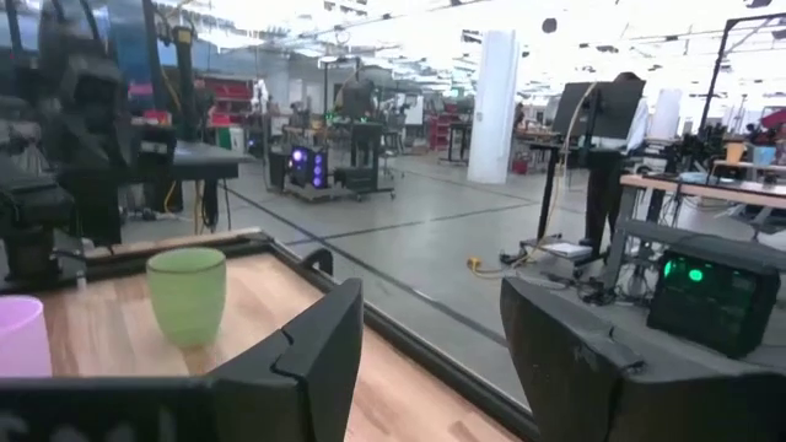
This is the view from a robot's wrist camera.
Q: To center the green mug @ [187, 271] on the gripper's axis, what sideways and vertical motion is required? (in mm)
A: You'd move 248 mm left and 157 mm down.
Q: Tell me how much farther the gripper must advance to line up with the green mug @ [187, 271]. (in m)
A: 0.309 m from the fingertips.
